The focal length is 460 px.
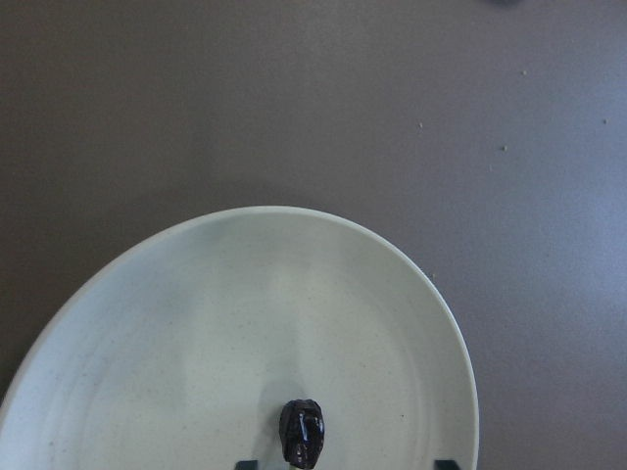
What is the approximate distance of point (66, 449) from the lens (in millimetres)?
170

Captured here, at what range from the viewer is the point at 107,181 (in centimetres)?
18.4

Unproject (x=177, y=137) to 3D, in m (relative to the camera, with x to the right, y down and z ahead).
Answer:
(-0.059, -0.043, 0.196)

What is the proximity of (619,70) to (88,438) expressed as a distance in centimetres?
38.7

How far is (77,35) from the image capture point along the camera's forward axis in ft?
0.597

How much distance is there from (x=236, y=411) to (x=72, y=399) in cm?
6.6

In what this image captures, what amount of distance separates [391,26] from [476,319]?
0.168 meters

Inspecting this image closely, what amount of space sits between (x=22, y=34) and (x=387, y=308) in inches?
7.67

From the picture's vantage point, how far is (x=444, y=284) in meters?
0.251

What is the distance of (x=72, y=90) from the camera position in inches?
7.10

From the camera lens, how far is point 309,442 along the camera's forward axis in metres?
0.199

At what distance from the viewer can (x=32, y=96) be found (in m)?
0.175

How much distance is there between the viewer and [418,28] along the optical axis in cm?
25.1

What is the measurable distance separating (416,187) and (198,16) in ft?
0.444

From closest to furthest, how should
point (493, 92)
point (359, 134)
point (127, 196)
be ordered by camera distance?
1. point (127, 196)
2. point (359, 134)
3. point (493, 92)

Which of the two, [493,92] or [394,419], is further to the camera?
[493,92]

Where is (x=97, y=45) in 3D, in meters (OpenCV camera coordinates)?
(-0.088, -0.078, 0.185)

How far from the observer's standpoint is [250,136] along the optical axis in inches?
8.24

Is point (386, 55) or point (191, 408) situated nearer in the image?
point (191, 408)

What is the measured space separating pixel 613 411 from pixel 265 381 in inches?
9.59

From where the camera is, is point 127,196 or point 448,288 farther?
point 448,288

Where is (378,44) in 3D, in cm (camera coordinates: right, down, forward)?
(3.4, -10.2, 24.0)

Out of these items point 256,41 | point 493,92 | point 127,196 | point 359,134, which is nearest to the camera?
point 127,196
